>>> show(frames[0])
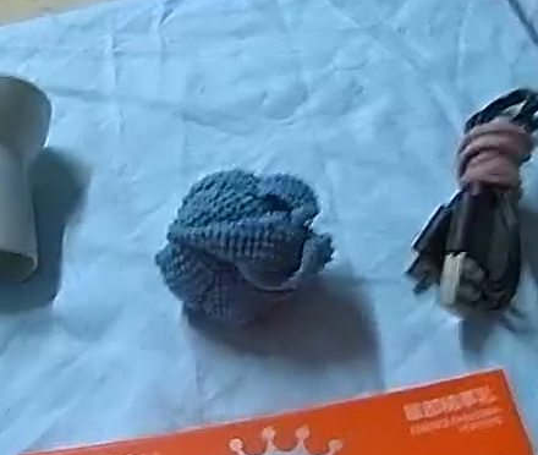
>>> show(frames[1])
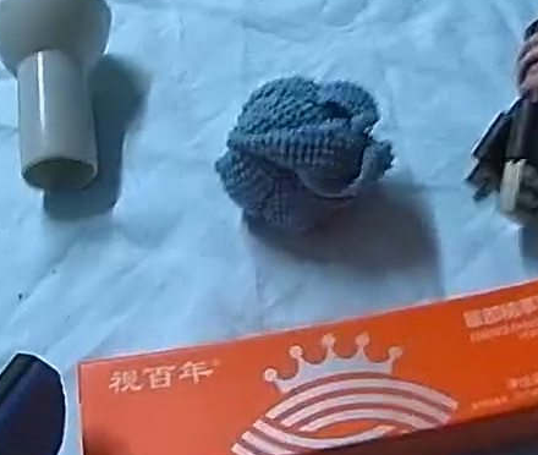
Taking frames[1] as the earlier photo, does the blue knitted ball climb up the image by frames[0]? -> no
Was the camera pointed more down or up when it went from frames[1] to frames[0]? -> up
